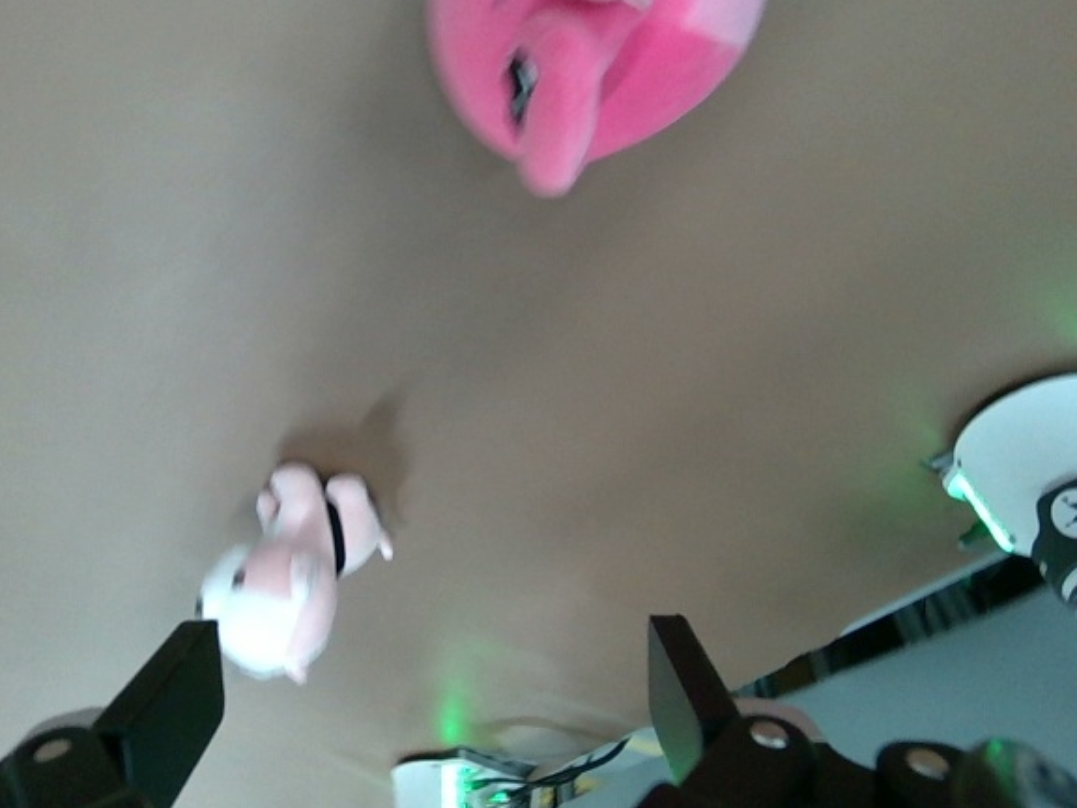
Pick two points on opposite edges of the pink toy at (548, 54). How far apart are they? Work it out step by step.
Physical span ≈ 14.7 cm
Opposite edges: (432, 54), (741, 54)
Apparent span = 741 − 432 = 309 px
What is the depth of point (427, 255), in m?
0.524
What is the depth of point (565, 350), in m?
0.585
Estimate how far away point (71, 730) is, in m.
0.108
